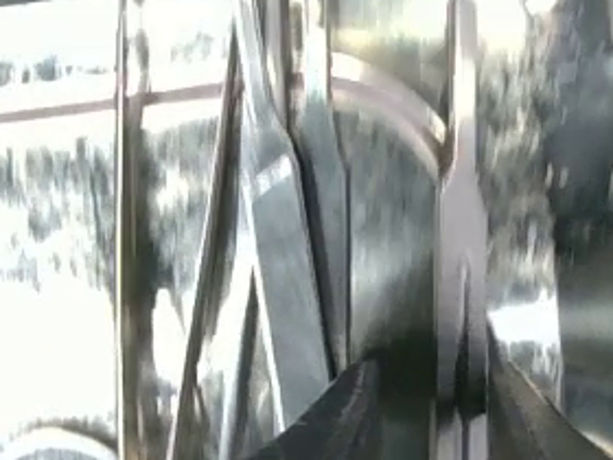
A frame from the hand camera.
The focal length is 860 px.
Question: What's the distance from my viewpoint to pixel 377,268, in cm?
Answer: 14.2cm.

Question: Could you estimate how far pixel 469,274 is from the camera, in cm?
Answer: 13.9cm.

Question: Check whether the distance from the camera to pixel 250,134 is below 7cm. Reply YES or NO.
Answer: NO.

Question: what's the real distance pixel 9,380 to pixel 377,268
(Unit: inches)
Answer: 2.7in.

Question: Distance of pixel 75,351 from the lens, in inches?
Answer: 6.2in.

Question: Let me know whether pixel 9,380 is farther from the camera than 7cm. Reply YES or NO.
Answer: YES.

